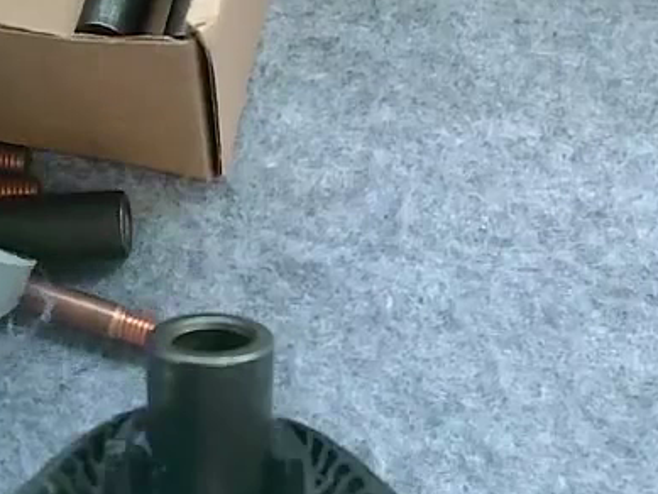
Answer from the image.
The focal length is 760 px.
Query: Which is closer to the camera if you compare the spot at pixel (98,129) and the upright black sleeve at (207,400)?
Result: upright black sleeve at (207,400)
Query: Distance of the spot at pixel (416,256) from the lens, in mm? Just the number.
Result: 214
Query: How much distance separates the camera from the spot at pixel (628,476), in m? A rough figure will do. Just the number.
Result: 0.19
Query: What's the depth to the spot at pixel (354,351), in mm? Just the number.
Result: 203
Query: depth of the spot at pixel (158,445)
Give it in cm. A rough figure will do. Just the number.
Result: 11
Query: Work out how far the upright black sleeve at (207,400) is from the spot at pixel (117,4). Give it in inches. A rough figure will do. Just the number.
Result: 5
